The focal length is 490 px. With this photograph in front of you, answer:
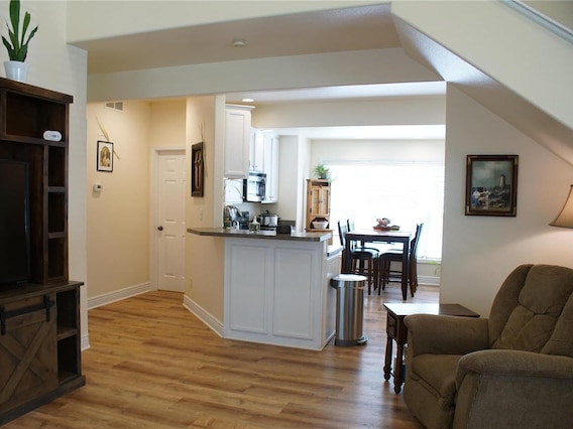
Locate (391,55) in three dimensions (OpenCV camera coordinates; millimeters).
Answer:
(866, -1307, 4042)

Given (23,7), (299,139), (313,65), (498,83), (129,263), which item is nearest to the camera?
(498,83)

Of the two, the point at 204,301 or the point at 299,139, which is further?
the point at 299,139

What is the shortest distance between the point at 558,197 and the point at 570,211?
1.31 ft

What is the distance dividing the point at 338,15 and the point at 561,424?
271 centimetres

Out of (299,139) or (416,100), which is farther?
(299,139)

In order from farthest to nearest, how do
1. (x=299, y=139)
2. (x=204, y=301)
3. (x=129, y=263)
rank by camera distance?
(x=299, y=139) > (x=129, y=263) > (x=204, y=301)

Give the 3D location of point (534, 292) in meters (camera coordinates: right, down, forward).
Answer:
(1.44, 0.45, 2.88)

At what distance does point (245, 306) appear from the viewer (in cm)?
464

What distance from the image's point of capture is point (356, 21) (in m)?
3.37

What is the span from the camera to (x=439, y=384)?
271cm

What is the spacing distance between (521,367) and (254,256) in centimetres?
266

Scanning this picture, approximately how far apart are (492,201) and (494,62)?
1.48 metres

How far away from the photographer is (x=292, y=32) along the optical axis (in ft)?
11.8

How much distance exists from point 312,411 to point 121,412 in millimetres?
1220

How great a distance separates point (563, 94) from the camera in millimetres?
2538

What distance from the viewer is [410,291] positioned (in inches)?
291

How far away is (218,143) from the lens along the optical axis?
5.13 meters

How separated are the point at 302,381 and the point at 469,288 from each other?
1.51m

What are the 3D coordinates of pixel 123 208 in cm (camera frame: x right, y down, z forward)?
(-211, -7, 628)

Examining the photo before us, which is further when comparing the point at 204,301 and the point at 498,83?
the point at 204,301

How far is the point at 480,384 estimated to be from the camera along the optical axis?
240 cm

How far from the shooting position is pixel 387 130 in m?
7.36
